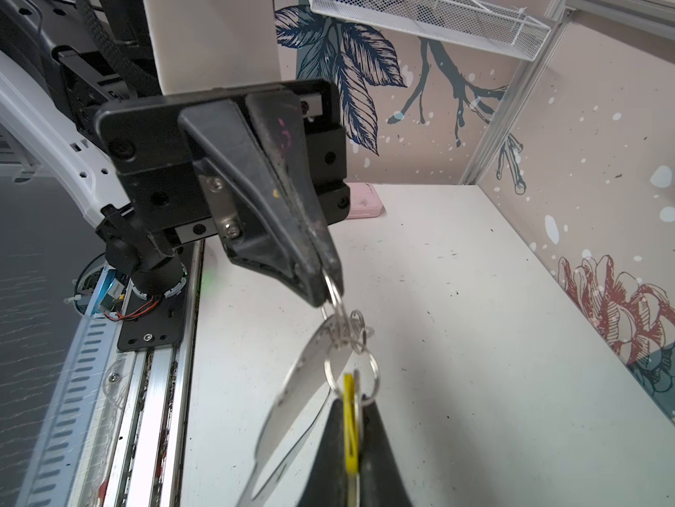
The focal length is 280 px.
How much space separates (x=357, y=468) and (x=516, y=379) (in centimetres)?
48.6

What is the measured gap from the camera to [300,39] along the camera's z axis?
538 mm

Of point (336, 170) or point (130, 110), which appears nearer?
point (130, 110)

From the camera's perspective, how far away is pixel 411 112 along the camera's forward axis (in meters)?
0.682

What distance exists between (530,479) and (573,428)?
11.6cm

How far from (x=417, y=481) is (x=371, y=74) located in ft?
2.202

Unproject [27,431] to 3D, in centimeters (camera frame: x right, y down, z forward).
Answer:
(-32.4, 17.4, 32.1)

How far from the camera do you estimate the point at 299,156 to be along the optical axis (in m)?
0.103

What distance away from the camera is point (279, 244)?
0.089 m

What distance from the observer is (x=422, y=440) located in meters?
0.367

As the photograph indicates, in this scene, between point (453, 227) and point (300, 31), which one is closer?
point (300, 31)

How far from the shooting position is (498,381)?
432 millimetres

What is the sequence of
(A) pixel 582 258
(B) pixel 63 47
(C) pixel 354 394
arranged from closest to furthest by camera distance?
(C) pixel 354 394 → (B) pixel 63 47 → (A) pixel 582 258

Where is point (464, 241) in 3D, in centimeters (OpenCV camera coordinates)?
(29.0, -2.5, 63.3)

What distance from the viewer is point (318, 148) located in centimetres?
15.3

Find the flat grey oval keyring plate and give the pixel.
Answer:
[301,386]

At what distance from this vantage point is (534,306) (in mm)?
542

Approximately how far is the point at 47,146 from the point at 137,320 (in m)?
0.212
